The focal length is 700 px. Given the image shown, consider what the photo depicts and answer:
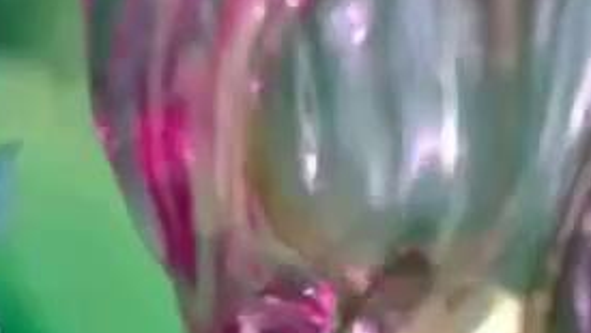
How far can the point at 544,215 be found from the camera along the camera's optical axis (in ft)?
0.210

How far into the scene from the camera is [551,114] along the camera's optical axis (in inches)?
2.45

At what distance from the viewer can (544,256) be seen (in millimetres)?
65

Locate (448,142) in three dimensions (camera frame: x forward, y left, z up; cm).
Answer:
(6.5, -1.5, 0.2)

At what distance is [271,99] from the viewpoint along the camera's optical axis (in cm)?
7.0

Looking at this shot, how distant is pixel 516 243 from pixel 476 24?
0.069 ft

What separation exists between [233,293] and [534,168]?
3.4 cm

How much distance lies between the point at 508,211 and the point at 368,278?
0.016 m

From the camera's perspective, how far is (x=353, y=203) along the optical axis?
0.227ft

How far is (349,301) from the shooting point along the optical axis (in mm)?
72

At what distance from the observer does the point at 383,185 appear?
68mm

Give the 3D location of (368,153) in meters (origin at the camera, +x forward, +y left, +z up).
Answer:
(0.068, -0.007, 0.001)

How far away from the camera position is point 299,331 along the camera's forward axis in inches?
2.94

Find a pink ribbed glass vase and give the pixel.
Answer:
(559, 185)
